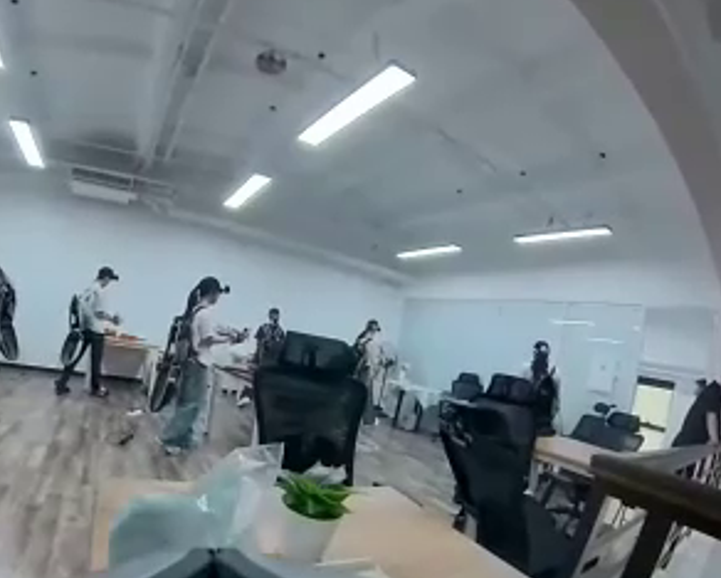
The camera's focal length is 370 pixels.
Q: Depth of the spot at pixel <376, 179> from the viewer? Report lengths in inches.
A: 223.0 in.
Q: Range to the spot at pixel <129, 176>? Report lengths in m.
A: 4.433 m.
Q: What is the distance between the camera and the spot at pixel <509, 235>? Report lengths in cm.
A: 607.6 cm.
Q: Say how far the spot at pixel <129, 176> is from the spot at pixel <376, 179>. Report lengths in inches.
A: 137.1 in.
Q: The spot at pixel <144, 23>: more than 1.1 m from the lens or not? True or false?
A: True.
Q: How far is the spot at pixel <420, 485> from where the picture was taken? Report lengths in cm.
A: 352.8 cm.
